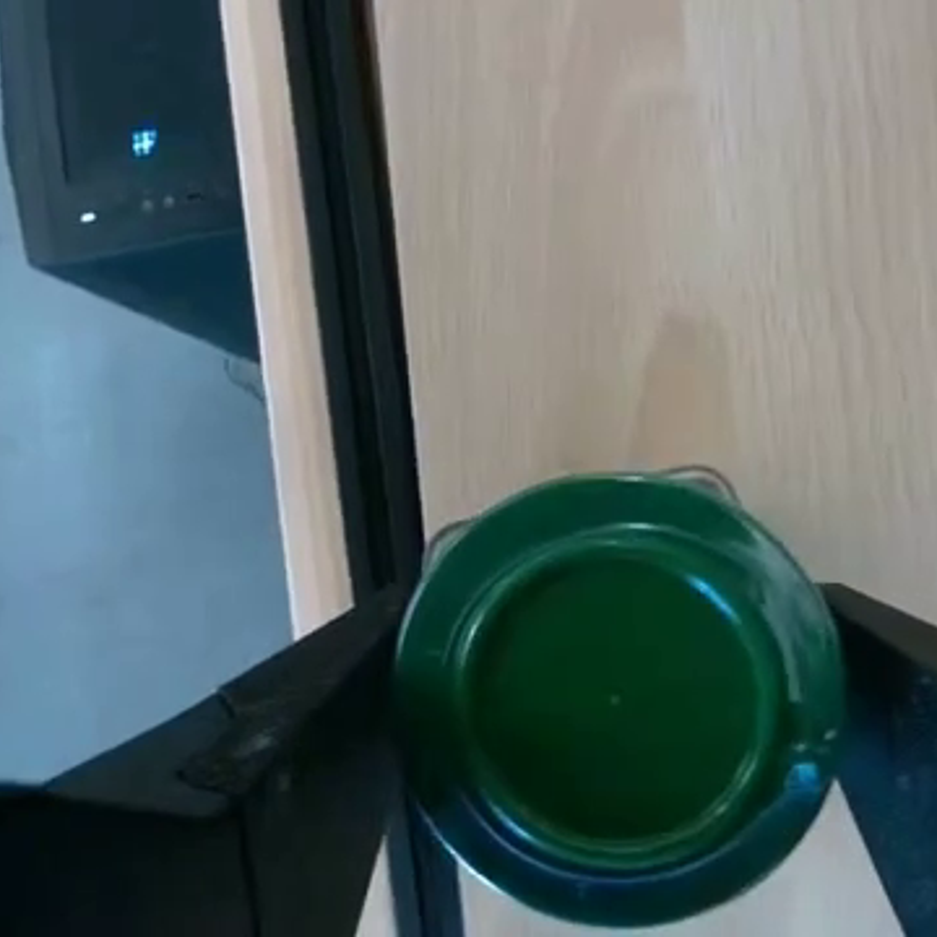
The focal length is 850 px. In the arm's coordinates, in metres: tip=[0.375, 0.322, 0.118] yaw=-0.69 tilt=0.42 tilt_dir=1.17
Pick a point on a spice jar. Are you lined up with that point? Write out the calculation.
Spice jar: at (618, 691)
Going straight down, the gripper lands at: (617, 622)
Error right in the picture ≈ 0.001 m
Error up in the picture ≈ -0.002 m
Picture right, in the arm's axes = (cos(yaw), sin(yaw)) = (cos(-0.69), sin(-0.69)) = (0.771, -0.637)
Picture up, in the arm's axes = (-sin(yaw), cos(yaw)) = (0.637, 0.771)
Move = error right × picture right + error up × picture up = 0.001 × (0.771, -0.637) + (-0.002) × (0.637, 0.771) = (-0.001, -0.002) m
Goal = tip + move = (0.375, 0.322) + (-0.001, -0.002) = (0.374, 0.320) m
Distance to move = √((-0.001)² + (-0.002)²) = 0.002 m
Lined up (within 0.02 m)? 0.002 < 0.02, so yes
